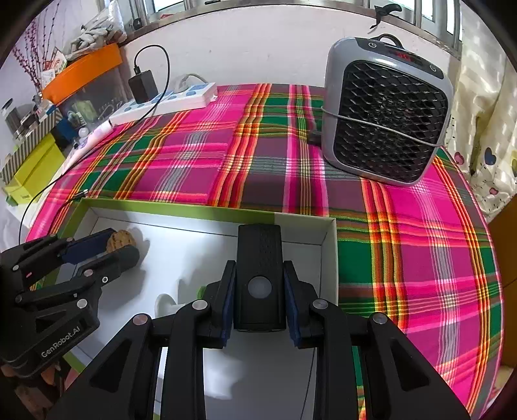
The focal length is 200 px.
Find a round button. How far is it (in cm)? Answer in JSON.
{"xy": [259, 286], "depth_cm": 10.2}
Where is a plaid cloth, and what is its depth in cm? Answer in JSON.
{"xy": [417, 258], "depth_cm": 12.6}
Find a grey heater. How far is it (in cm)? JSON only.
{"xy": [386, 107], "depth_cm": 11.1}
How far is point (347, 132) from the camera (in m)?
0.143
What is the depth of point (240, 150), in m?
0.216
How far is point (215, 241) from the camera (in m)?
0.150
